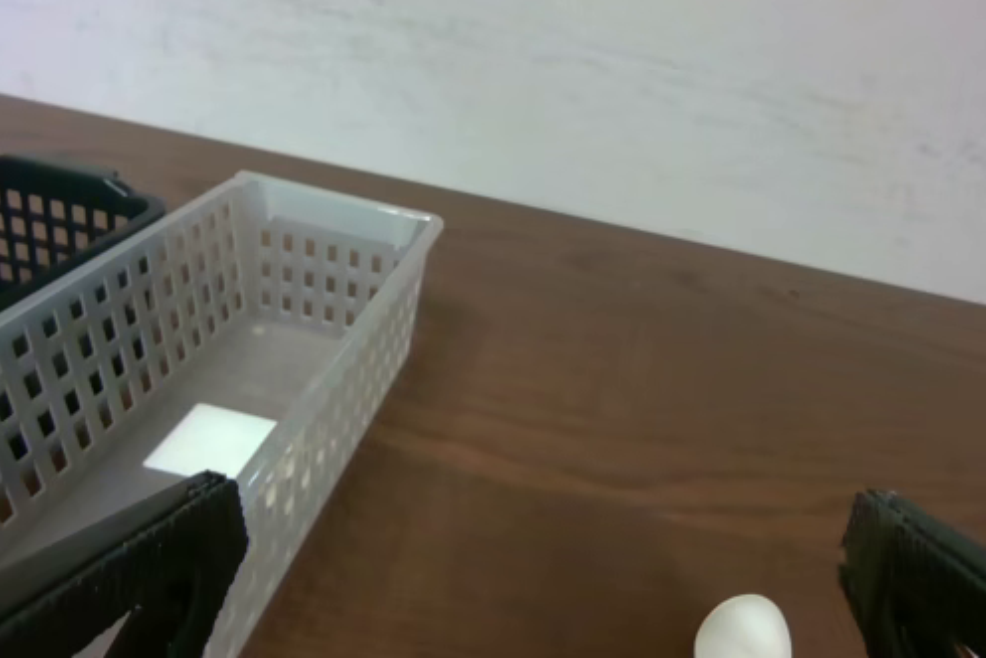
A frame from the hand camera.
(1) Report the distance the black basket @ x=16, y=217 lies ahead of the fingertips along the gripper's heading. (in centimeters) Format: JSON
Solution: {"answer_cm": 25.0}
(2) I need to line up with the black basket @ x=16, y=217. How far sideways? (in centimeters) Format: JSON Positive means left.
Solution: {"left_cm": 27.7}
